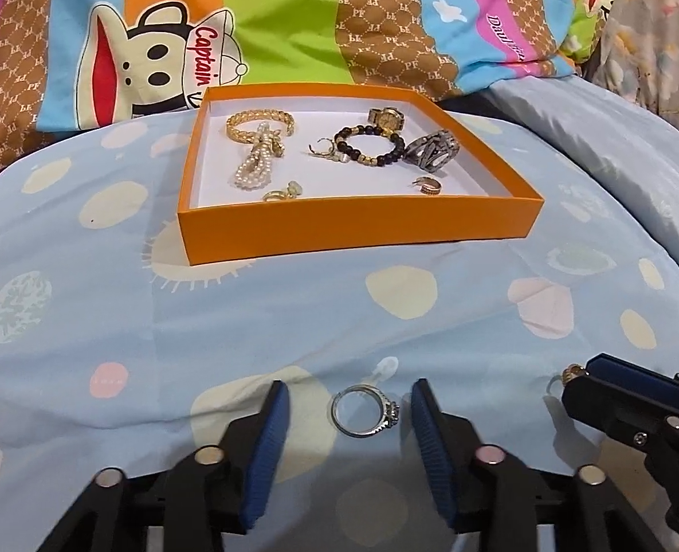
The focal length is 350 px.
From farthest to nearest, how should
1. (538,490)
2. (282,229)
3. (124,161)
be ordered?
(124,161), (282,229), (538,490)

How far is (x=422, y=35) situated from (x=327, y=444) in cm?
53.4

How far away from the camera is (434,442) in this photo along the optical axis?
0.289 ft

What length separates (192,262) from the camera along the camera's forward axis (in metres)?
0.159

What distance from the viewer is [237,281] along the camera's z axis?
0.518 ft

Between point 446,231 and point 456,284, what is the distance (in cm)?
3.3

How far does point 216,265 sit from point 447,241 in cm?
12.5

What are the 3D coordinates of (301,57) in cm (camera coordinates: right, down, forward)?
(-5.0, -28.6, 39.4)

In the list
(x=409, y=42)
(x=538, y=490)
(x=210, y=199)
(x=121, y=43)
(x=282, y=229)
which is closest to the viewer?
(x=538, y=490)

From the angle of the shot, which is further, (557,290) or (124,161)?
(124,161)

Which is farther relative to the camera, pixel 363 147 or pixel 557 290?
pixel 363 147

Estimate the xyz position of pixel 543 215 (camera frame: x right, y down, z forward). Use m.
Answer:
(0.154, -0.048, 0.234)

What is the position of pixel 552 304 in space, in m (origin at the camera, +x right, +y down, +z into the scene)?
(0.117, 0.014, 0.169)

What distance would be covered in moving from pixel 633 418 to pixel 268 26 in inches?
19.40

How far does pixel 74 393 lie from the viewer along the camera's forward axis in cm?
10.9

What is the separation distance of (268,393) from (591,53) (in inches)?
45.31

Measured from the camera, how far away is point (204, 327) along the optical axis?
0.139m

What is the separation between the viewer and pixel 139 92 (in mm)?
309

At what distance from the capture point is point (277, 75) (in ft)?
1.267

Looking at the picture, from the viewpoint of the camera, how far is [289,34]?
0.377m

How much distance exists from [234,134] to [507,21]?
605 mm

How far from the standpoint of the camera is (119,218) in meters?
0.182

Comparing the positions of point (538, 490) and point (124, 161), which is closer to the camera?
point (538, 490)
